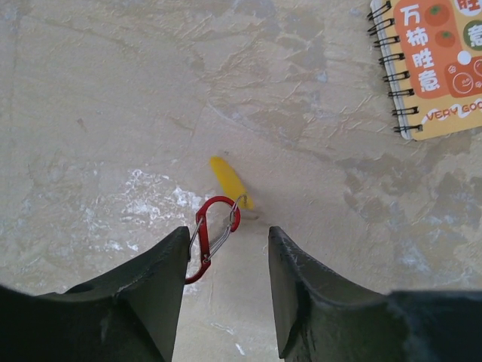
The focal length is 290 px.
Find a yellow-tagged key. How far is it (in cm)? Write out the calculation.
Pixel: (230, 181)
Opposite edges: (213, 156), (246, 209)
Apparent size = √((246 - 213)² + (209 - 156)²) = 62 px
Physical size ≈ 4.4 cm
Distance = focal length · physical size / apparent size = 290 · 4.4 / 62 = 20.6 cm
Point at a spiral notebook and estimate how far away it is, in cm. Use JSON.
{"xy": [440, 68], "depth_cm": 20.0}
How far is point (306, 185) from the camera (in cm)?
20.9
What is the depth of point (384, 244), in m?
0.208
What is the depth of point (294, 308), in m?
0.078
